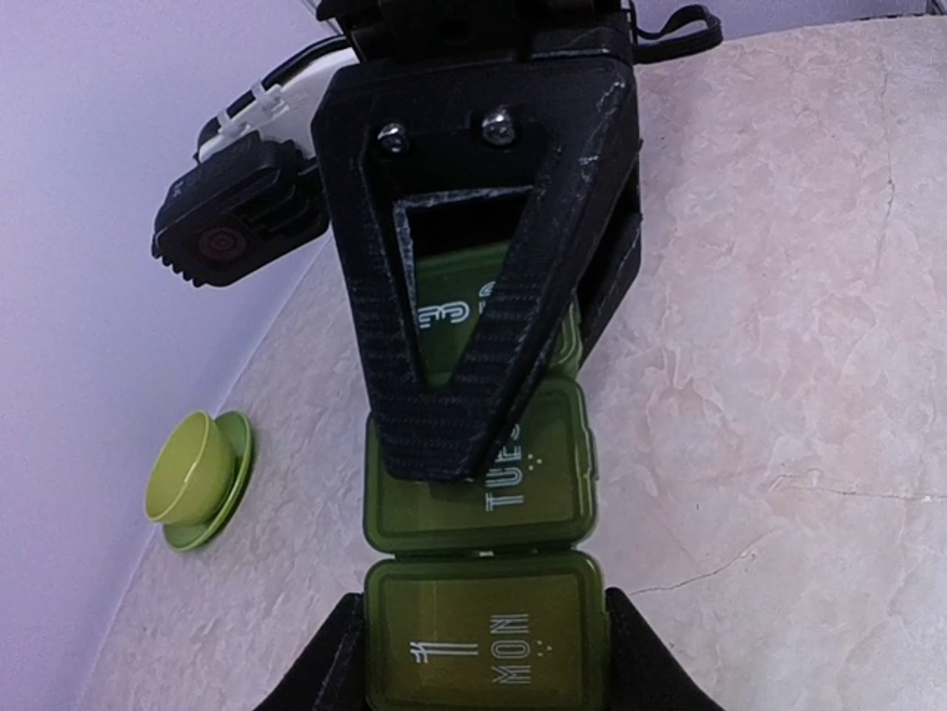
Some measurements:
from the fingertips, is the lime green bowl near x=193, y=474 under 30 centimetres away
Reply YES or NO.
NO
